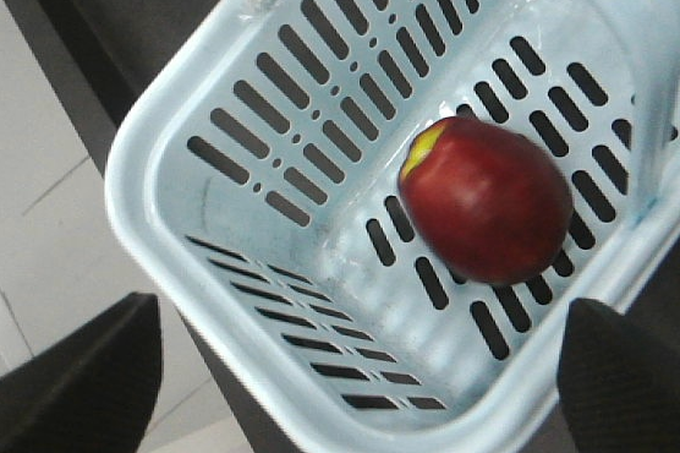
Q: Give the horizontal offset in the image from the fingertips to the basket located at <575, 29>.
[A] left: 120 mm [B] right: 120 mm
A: B
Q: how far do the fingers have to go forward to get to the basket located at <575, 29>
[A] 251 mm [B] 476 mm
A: A
